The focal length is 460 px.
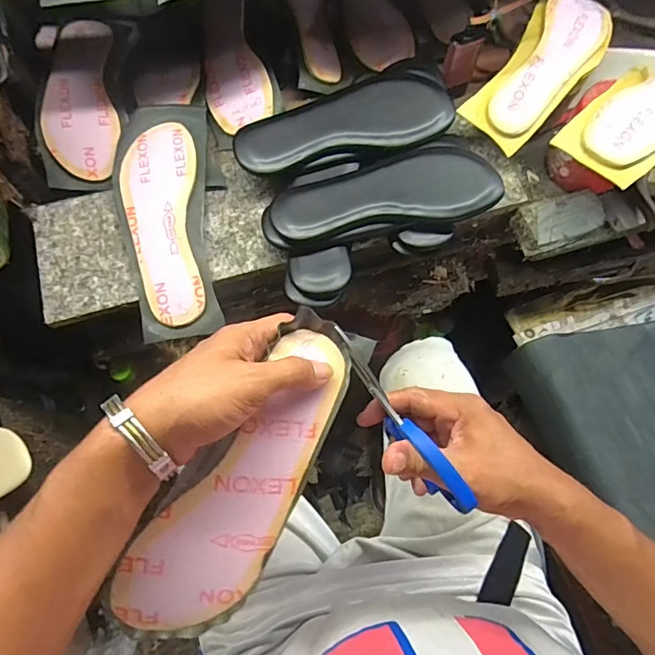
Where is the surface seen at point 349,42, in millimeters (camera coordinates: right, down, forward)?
(31, -401, 654)

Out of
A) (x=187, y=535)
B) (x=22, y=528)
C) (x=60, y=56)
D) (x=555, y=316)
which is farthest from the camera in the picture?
(x=555, y=316)

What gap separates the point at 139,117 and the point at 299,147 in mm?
214

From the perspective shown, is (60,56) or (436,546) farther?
(60,56)

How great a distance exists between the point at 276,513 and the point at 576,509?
0.212 m

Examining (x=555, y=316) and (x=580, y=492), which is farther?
(x=555, y=316)

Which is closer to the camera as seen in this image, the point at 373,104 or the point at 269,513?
the point at 269,513

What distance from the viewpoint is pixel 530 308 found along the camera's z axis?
0.718 meters

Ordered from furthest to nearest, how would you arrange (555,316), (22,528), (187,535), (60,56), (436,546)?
(555,316) → (60,56) → (436,546) → (187,535) → (22,528)

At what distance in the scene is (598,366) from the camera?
660 millimetres

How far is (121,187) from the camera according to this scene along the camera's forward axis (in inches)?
20.81

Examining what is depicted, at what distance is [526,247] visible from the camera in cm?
56.9

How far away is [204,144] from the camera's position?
21.63 inches

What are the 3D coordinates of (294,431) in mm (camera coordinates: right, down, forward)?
(-25, 76, 341)

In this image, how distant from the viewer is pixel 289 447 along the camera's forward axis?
13.39 inches

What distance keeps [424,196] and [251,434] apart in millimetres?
321

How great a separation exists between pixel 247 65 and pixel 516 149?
0.351 metres

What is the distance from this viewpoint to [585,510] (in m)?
0.326

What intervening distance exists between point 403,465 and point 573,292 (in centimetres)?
53.3

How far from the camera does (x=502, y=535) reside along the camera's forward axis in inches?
19.98

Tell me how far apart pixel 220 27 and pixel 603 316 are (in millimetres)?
687

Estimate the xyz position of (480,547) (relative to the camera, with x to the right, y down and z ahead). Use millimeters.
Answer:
(167, 240, 507)

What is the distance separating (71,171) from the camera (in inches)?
21.62
